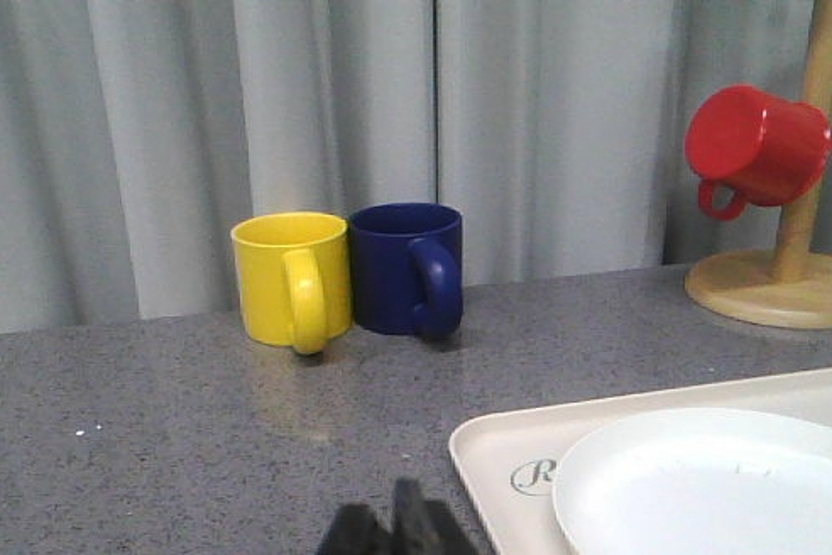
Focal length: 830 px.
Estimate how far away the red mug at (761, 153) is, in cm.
58.7
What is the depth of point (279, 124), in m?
0.65
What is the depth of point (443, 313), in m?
0.59
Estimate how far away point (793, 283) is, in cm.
66.0
